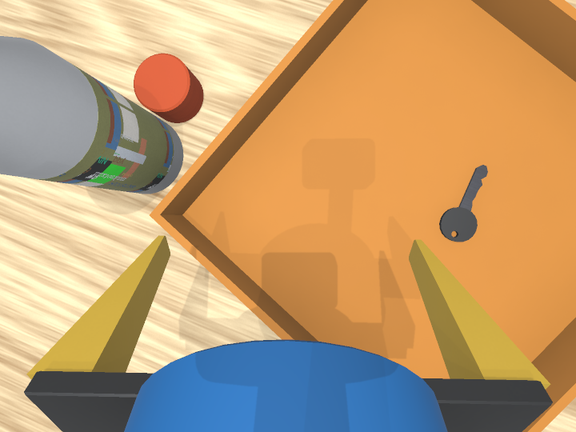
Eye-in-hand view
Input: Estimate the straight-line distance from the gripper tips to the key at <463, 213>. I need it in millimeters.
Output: 123 mm
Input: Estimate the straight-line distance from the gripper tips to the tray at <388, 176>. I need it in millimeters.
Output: 100 mm
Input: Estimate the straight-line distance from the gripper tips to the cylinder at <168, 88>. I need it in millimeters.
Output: 129 mm
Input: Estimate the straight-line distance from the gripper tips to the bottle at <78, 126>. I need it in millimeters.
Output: 95 mm
